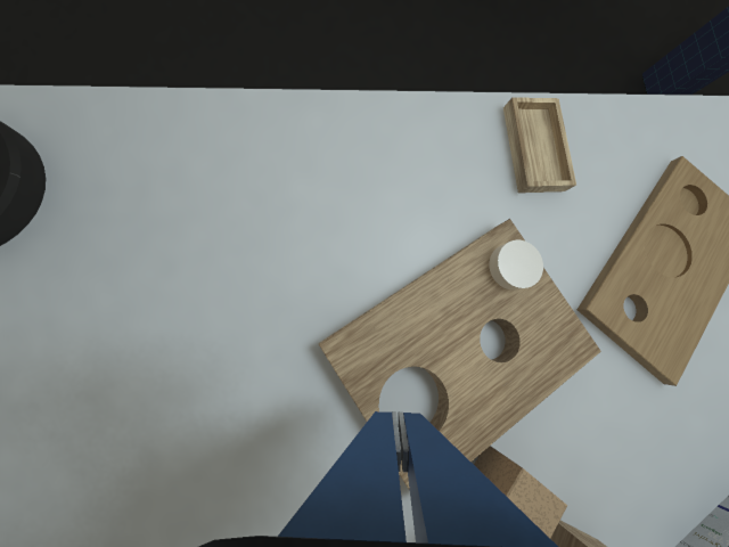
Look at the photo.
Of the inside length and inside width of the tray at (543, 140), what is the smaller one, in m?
around 0.033 m
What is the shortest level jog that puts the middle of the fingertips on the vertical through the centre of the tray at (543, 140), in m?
around 0.223 m
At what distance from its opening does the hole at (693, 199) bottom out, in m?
around 0.006 m
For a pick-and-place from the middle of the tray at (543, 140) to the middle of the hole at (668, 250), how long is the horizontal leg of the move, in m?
around 0.129 m
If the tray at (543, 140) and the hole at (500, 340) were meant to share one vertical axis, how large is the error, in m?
around 0.157 m
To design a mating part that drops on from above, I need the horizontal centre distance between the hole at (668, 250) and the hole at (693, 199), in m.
around 0.054 m
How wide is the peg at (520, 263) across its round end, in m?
around 0.032 m
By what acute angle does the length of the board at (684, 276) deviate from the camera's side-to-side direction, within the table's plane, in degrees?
around 50°
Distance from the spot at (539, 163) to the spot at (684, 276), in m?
around 0.140 m
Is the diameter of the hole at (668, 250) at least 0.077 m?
no
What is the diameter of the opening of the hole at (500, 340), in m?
around 0.028 m
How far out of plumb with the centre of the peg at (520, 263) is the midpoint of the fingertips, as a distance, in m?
around 0.123 m
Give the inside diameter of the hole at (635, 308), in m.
around 0.020 m
